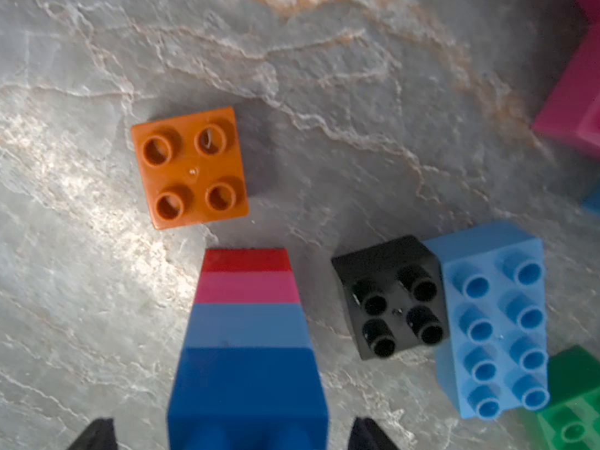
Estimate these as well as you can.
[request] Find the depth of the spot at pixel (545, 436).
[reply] Around 16.4 cm
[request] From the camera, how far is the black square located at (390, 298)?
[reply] Around 13.4 cm
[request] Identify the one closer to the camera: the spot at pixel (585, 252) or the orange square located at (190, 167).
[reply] The orange square located at (190, 167)
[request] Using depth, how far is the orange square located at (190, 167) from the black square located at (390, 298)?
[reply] Around 7.9 cm
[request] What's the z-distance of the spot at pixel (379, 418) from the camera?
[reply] Around 17.5 cm
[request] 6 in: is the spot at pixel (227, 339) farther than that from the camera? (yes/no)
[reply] No
